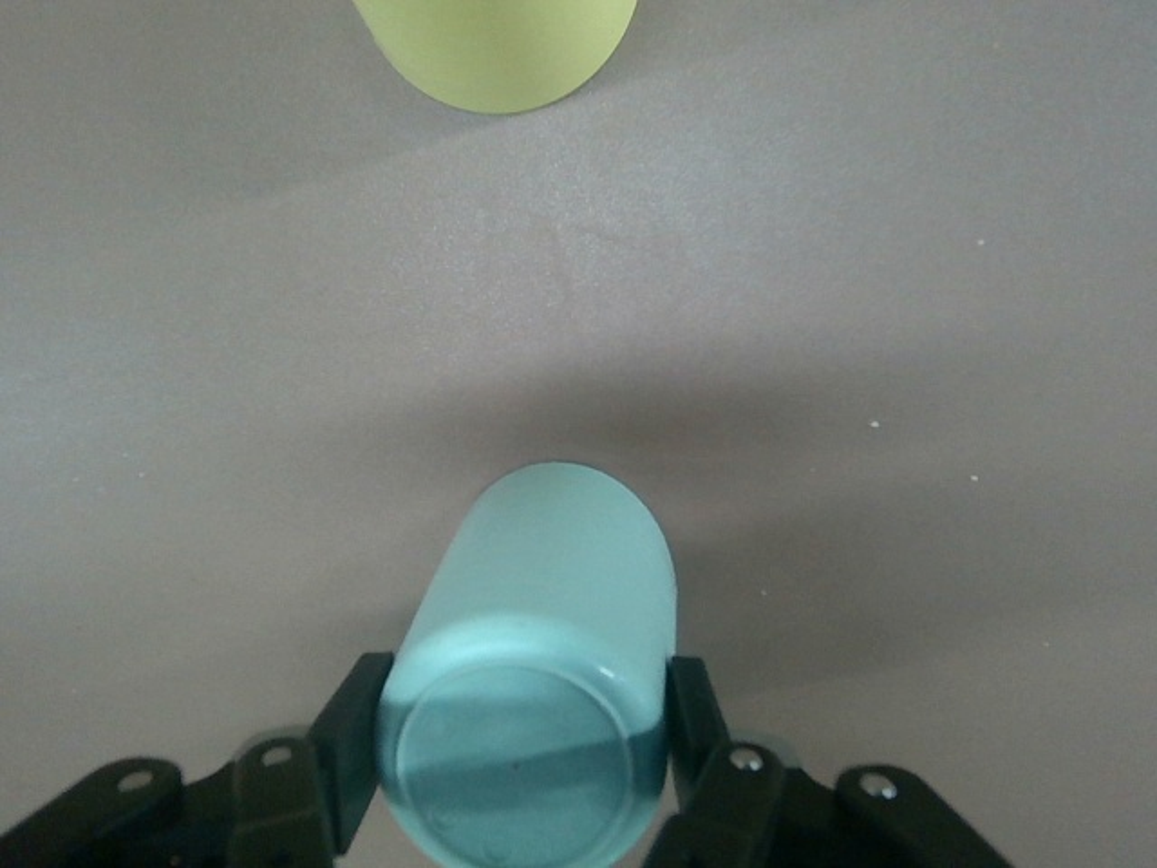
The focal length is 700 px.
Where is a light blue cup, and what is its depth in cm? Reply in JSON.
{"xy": [525, 745], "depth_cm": 12.4}
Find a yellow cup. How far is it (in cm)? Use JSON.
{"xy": [483, 55], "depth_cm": 15.7}
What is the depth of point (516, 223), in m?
0.192
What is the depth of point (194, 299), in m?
0.202
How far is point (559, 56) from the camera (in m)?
0.166
